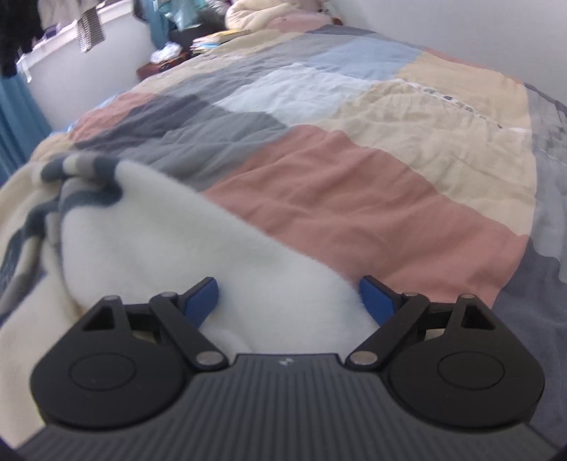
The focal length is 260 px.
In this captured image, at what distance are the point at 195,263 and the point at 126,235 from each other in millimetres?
56

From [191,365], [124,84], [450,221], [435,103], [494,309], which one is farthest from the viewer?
[124,84]

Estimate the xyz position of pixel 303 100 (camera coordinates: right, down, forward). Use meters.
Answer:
(0.019, -0.147, 0.302)

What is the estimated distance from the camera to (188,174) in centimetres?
23.4

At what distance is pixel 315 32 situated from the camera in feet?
1.909

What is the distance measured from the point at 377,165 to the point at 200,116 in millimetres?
234

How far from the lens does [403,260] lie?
149mm

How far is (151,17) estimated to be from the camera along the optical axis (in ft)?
4.473

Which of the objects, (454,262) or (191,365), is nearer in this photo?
(191,365)

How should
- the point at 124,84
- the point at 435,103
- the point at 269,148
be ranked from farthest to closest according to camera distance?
the point at 124,84, the point at 435,103, the point at 269,148

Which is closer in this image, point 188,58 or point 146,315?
point 146,315

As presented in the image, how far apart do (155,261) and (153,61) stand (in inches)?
74.11

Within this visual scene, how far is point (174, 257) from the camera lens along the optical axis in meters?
0.142

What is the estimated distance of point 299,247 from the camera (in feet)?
0.536

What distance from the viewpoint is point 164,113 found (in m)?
0.330

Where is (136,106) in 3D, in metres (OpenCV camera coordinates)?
(-0.270, -0.201, 0.383)

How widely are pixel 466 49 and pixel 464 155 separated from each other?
1341 millimetres

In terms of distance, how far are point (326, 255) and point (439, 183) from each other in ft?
0.372

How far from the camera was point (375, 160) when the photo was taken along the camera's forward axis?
20.2 centimetres

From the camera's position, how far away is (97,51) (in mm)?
1267

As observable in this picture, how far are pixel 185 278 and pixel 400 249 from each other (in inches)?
5.08

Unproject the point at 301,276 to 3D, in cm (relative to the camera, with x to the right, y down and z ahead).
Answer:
(0.8, 3.1, 14.0)

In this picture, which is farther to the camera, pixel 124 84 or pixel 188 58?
pixel 124 84
